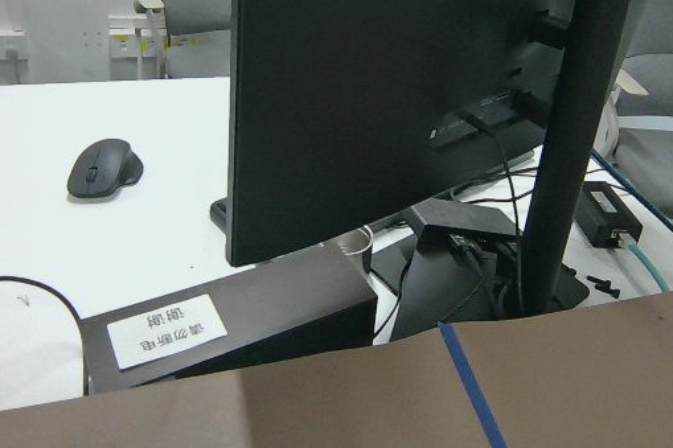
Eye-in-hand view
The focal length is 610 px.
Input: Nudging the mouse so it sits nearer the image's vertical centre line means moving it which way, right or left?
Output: Right
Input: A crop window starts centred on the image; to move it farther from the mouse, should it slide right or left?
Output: Right
